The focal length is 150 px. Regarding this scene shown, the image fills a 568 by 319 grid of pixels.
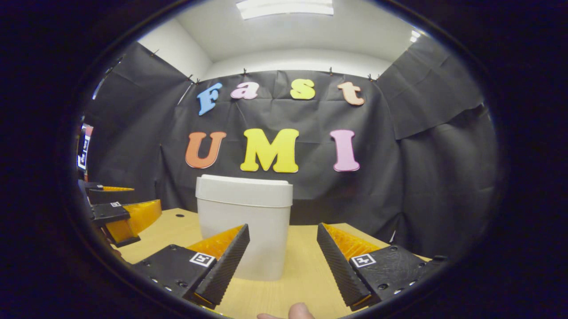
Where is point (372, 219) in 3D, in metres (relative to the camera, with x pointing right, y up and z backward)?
(0.441, -0.322, -0.565)

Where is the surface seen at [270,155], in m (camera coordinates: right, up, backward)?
(-0.073, 0.044, -0.659)

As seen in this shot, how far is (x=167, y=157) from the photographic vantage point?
22.97 inches

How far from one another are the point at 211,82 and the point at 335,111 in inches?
28.52

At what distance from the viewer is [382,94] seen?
49.6cm

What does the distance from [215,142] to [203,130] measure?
0.361ft

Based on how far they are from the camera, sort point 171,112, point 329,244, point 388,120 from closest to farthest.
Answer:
point 329,244 → point 388,120 → point 171,112

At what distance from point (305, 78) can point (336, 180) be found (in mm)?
620

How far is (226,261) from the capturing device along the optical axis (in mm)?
65

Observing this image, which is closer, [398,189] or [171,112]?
[398,189]

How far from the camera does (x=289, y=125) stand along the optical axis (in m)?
0.649

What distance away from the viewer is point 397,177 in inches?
19.56

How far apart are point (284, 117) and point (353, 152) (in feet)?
1.239

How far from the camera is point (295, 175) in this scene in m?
0.645

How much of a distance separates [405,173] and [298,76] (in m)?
0.787

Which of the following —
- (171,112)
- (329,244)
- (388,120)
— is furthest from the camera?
(171,112)

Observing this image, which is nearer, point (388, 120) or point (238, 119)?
point (388, 120)

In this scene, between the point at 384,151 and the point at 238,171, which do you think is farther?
the point at 238,171

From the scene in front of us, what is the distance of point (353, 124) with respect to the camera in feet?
1.857

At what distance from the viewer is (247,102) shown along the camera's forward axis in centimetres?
65.6

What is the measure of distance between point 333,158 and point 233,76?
0.761 metres

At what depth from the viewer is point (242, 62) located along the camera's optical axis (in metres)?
0.667

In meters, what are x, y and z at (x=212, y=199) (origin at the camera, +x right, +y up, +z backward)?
(-0.108, -0.060, -0.183)
